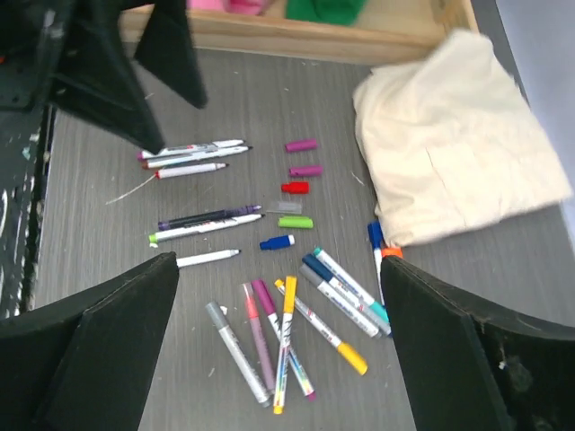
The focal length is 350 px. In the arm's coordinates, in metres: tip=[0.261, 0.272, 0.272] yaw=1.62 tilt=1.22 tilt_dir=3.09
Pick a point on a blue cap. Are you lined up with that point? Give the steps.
Blue cap: at (374, 228)
Spot straight below the gripper: (221, 310)
Offset right in the picture: about 0.183 m
Offset up in the picture: about 0.102 m
Picture right, in the arm's axes = (cos(yaw), sin(yaw)) = (cos(1.62), sin(1.62)) = (-0.049, 0.999)
Picture up, in the arm's axes = (-sin(yaw), cos(yaw)) = (-0.999, -0.049)
Move = offset right * picture right + offset up * picture up = 0.183 * (-0.049, 0.999) + 0.102 * (-0.999, -0.049) = (-0.111, 0.178) m
New position = tip + move = (0.261, 0.272) + (-0.111, 0.178) = (0.150, 0.450) m
Length of the move = sqrt((-0.111)^2 + 0.178^2) = 0.210 m
Lined up (within 0.02 m)? 0.210 >= 0.02, so no
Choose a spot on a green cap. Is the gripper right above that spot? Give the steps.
Green cap: at (300, 222)
Spot straight below the gripper: (221, 310)
Offset right in the picture: about 0.088 m
Offset up in the picture: about 0.105 m
Picture right, in the arm's axes = (cos(yaw), sin(yaw)) = (cos(1.62), sin(1.62)) = (-0.049, 0.999)
Picture up, in the arm's axes = (-sin(yaw), cos(yaw)) = (-0.999, -0.049)
Move = offset right * picture right + offset up * picture up = 0.088 * (-0.049, 0.999) + 0.105 * (-0.999, -0.049) = (-0.109, 0.083) m
New position = tip + move = (0.261, 0.272) + (-0.109, 0.083) = (0.152, 0.355) m
Length of the move = sqrt((-0.109)^2 + 0.083^2) = 0.137 m
Lined up (within 0.02 m)? 0.137 >= 0.02, so no
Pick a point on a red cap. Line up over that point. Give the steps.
Red cap: at (296, 188)
Spot straight below the gripper: (221, 310)
Offset right in the picture: about 0.083 m
Offset up in the picture: about 0.148 m
Picture right, in the arm's axes = (cos(yaw), sin(yaw)) = (cos(1.62), sin(1.62)) = (-0.049, 0.999)
Picture up, in the arm's axes = (-sin(yaw), cos(yaw)) = (-0.999, -0.049)
Move = offset right * picture right + offset up * picture up = 0.083 * (-0.049, 0.999) + 0.148 * (-0.999, -0.049) = (-0.152, 0.076) m
New position = tip + move = (0.261, 0.272) + (-0.152, 0.076) = (0.109, 0.348) m
Length of the move = sqrt((-0.152)^2 + 0.076^2) = 0.170 m
Lined up already (within 0.02 m)? 0.170 >= 0.02, so no
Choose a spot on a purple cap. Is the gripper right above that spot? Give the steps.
Purple cap: at (308, 144)
Spot straight below the gripper: (221, 310)
Offset right in the picture: about 0.101 m
Offset up in the picture: about 0.212 m
Picture right, in the arm's axes = (cos(yaw), sin(yaw)) = (cos(1.62), sin(1.62)) = (-0.049, 0.999)
Picture up, in the arm's axes = (-sin(yaw), cos(yaw)) = (-0.999, -0.049)
Move = offset right * picture right + offset up * picture up = 0.101 * (-0.049, 0.999) + 0.212 * (-0.999, -0.049) = (-0.217, 0.091) m
New position = tip + move = (0.261, 0.272) + (-0.217, 0.091) = (0.044, 0.363) m
Length of the move = sqrt((-0.217)^2 + 0.091^2) = 0.235 m
Lined up (within 0.02 m)? 0.235 >= 0.02, so no
